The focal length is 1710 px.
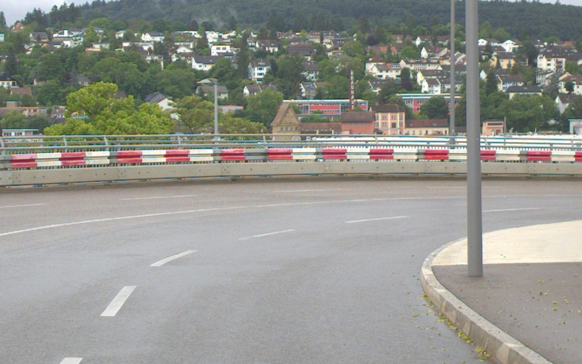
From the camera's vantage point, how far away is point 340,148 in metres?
49.1

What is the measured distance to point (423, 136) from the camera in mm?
51526

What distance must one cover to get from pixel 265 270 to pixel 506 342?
333 inches

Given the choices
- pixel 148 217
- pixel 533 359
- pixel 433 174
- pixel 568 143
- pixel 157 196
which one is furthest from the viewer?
pixel 568 143

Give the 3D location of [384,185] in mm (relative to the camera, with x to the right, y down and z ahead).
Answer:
(2527, 93, 46336)

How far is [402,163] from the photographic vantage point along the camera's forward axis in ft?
166

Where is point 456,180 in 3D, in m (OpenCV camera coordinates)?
(4.95, -0.06, 51.39)

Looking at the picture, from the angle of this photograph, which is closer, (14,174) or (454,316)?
(454,316)

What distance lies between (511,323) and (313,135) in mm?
35021

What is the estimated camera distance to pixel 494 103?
60.5 feet

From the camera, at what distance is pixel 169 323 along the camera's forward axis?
582 inches

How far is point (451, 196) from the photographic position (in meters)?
43.2

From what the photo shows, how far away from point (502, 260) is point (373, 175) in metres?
28.1

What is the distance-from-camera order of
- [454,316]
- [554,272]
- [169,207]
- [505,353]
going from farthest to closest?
1. [169,207]
2. [554,272]
3. [454,316]
4. [505,353]

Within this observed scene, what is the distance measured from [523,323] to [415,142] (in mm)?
37518

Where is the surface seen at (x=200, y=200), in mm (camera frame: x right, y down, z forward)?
(-1982, 416, 37579)

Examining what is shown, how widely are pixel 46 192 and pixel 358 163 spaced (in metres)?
12.7

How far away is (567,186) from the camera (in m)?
50.2

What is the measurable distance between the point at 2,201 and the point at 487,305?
20.5 metres

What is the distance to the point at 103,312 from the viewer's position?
50.4 ft

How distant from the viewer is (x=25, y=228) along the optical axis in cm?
2714

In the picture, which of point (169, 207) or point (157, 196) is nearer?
point (169, 207)
